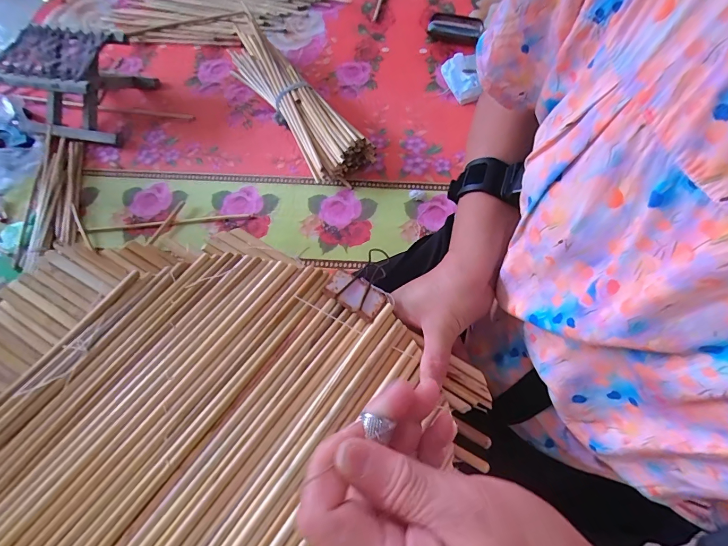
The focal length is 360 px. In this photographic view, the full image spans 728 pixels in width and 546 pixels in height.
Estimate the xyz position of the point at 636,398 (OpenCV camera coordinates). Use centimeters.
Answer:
(18.2, 8.4, 23.6)

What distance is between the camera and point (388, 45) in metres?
1.052

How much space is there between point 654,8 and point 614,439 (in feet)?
0.854

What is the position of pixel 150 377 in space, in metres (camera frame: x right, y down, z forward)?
(-0.160, 0.079, 0.278)

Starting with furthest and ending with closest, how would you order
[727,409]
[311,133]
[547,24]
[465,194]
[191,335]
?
1. [311,133]
2. [465,194]
3. [191,335]
4. [547,24]
5. [727,409]

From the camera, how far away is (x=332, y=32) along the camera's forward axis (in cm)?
105.8

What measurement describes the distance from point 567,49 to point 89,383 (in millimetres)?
405

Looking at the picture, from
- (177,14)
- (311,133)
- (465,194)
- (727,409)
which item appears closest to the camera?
(727,409)

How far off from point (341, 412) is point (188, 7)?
1261 millimetres

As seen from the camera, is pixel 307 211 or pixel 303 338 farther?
pixel 307 211

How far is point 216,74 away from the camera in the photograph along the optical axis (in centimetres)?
99.3

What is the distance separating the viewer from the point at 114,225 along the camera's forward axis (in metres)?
0.843

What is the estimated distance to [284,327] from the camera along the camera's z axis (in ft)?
0.982

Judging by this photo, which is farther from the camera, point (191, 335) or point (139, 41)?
point (139, 41)

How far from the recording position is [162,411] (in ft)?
0.890

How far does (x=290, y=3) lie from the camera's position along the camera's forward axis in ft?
3.517

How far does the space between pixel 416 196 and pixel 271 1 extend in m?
0.750

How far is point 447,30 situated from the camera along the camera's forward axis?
98.7 cm

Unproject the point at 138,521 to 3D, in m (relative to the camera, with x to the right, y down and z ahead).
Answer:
(-0.149, 0.165, 0.246)

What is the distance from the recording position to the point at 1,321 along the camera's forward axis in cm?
30.5

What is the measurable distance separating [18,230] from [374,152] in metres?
0.830

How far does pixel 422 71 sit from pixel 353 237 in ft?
1.785

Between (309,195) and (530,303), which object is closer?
(530,303)
